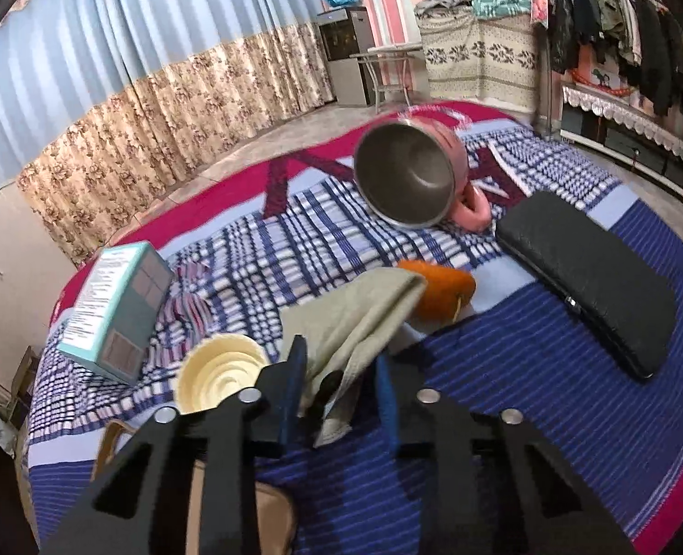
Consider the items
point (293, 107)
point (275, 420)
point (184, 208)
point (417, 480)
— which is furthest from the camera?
point (293, 107)

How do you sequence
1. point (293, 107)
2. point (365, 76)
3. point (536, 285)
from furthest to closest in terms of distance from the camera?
point (293, 107) > point (365, 76) > point (536, 285)

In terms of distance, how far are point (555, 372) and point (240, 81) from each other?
2574 millimetres

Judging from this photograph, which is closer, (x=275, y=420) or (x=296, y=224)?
(x=275, y=420)

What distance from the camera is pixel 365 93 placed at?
215.6 centimetres

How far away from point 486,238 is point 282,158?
21.7cm

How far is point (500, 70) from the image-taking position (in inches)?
46.53

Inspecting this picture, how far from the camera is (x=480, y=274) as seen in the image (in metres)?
0.161

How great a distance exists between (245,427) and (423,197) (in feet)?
0.612

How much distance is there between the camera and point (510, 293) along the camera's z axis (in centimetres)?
14.9

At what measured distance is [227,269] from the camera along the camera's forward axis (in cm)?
20.3

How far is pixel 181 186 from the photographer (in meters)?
1.877

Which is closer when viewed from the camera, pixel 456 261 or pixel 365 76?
pixel 456 261

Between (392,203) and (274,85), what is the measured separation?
2.549 metres

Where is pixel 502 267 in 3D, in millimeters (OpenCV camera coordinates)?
(103, -6, 160)

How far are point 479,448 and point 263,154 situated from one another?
213.7cm

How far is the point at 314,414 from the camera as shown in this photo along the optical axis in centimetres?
11.8

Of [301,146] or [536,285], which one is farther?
[301,146]

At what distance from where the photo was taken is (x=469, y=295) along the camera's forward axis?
0.454ft

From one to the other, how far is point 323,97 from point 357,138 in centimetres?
269.4

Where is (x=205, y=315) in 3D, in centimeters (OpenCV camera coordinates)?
(-9.7, 2.7, 18.3)

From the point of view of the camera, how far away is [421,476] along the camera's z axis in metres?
0.100

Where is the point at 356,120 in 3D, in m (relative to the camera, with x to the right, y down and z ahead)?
(0.120, -1.233, 1.980)
